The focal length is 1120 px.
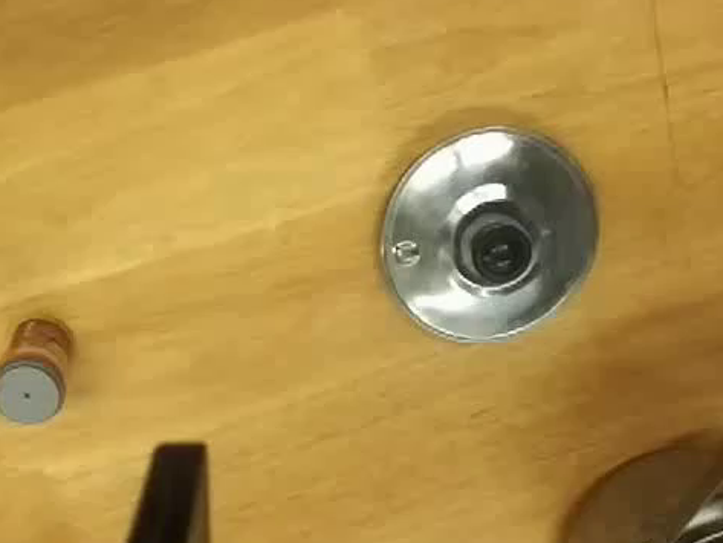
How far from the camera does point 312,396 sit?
50.3cm

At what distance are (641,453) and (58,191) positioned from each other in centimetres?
29.5

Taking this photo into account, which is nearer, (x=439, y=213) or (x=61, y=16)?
(x=61, y=16)

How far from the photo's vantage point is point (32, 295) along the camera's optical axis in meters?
0.471

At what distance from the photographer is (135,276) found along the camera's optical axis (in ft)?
1.557

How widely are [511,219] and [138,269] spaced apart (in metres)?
0.160

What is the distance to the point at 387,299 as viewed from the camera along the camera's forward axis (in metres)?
0.493

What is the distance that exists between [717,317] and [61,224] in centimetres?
29.5

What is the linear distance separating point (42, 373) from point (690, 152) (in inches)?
11.28

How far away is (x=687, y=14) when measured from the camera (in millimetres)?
475

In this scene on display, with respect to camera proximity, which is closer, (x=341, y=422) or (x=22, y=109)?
(x=22, y=109)

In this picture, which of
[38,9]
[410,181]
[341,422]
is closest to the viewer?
[38,9]

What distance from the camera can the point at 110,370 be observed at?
48.5 cm

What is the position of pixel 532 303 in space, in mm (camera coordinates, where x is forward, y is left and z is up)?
(498, -75, -15)

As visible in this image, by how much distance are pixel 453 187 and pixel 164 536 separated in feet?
1.195

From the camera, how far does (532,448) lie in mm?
528

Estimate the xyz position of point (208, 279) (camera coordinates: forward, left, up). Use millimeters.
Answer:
(479, 66, -4)

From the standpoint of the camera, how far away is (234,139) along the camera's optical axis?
0.464 meters

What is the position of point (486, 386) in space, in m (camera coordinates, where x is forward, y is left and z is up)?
(0.514, -0.057, -0.053)

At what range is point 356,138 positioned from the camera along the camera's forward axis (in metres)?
0.471

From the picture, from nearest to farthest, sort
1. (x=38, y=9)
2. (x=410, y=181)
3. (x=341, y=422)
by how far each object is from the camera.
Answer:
1. (x=38, y=9)
2. (x=410, y=181)
3. (x=341, y=422)

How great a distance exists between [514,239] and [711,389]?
128 millimetres
